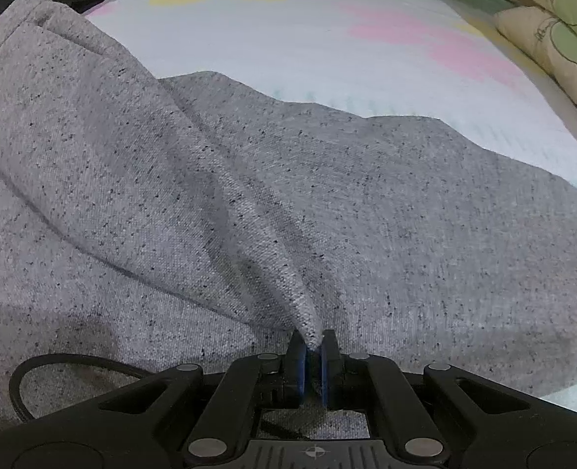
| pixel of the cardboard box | Not in the image |
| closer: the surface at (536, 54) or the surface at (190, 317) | surface at (190, 317) |
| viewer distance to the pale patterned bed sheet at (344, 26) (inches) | 17 |
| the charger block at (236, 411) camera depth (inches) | Can't see any charger block |
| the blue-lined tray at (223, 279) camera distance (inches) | No blue-lined tray visible |
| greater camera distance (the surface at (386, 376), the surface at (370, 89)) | surface at (370, 89) |
